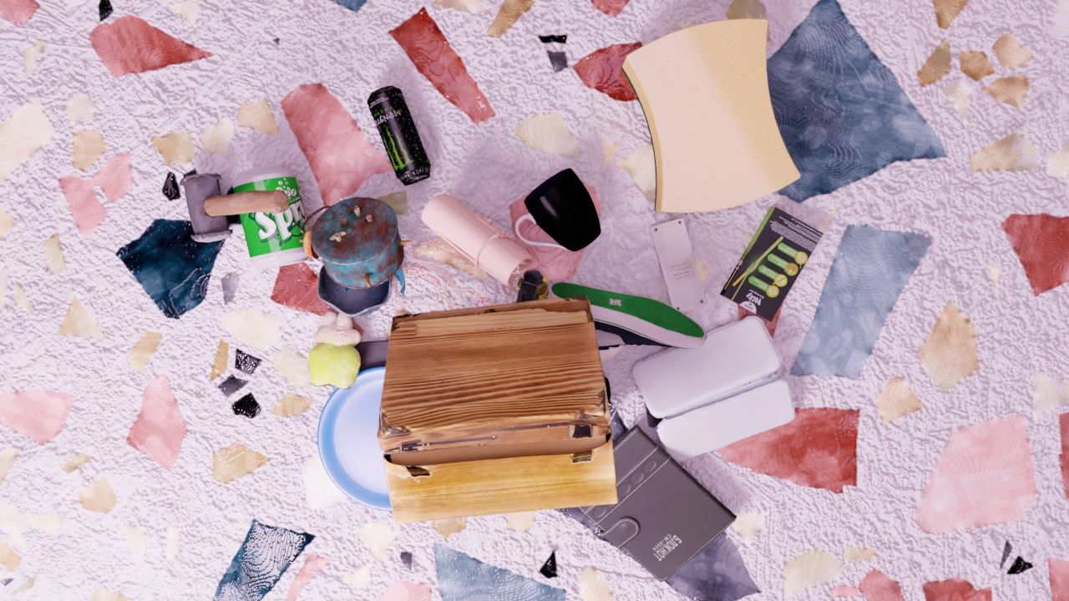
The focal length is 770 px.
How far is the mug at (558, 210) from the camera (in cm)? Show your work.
Edge pixels: (543, 182), (588, 245)
True span across the line of sight ≈ 11.1 cm
Apparent span = sqrt((588 - 543)^2 + (245 - 182)^2) = 77 px
Distance = focal length * true span / apparent span = 770 * 11.1 / 77 = 111.0 cm
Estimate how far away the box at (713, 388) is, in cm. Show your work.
Edge pixels: (649, 414), (780, 361)
True span across the line of sight ≈ 20.8 cm
Apparent span = sqrt((780 - 649)^2 + (414 - 361)^2) = 141 px
Distance = focal length * true span / apparent span = 770 * 20.8 / 141 = 113.6 cm
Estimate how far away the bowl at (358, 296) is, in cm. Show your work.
Edge pixels: (317, 285), (387, 299)
True span across the line of sight ≈ 10.5 cm
Apparent span = sqrt((387 - 317)^2 + (299 - 285)^2) = 71 px
Distance = focal length * true span / apparent span = 770 * 10.5 / 71 = 113.9 cm
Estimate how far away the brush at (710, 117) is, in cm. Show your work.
Edge pixels: (689, 26), (728, 209)
True span across the line of sight ≈ 26.2 cm
Apparent span = sqrt((728 - 689)^2 + (209 - 26)^2) = 187 px
Distance = focal length * true span / apparent span = 770 * 26.2 / 187 = 107.9 cm
